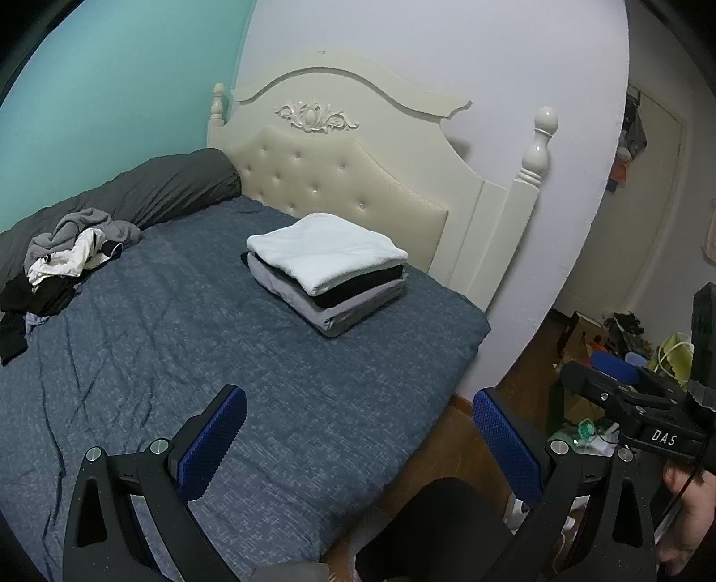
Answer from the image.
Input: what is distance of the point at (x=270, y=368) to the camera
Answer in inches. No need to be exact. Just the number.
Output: 19
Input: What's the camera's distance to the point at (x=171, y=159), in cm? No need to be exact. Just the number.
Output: 84
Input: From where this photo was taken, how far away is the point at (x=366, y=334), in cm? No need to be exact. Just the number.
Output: 57
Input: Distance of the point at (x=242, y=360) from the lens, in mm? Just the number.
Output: 483
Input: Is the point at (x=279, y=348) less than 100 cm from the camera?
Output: Yes
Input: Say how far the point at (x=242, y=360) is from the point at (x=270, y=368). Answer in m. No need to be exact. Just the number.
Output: 0.06
